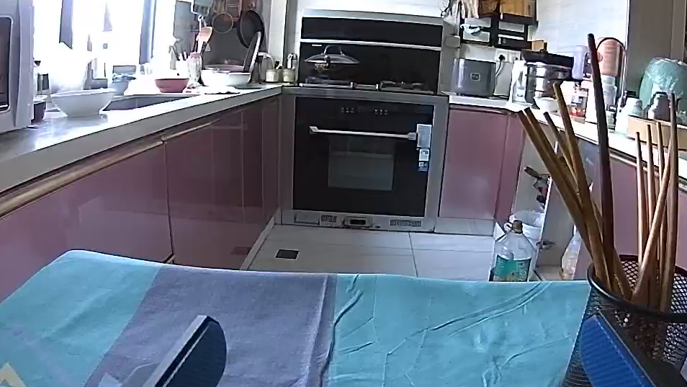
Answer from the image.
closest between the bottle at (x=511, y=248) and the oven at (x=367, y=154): The bottle.
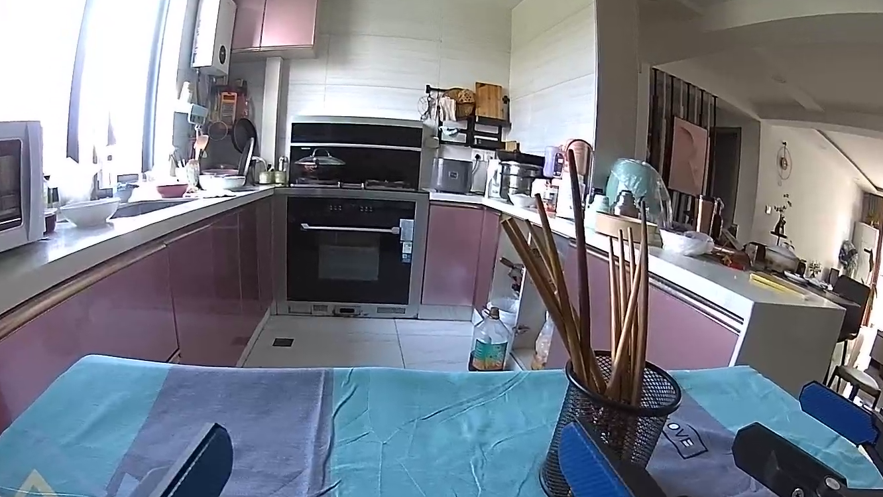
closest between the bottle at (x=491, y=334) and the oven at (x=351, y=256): The bottle.
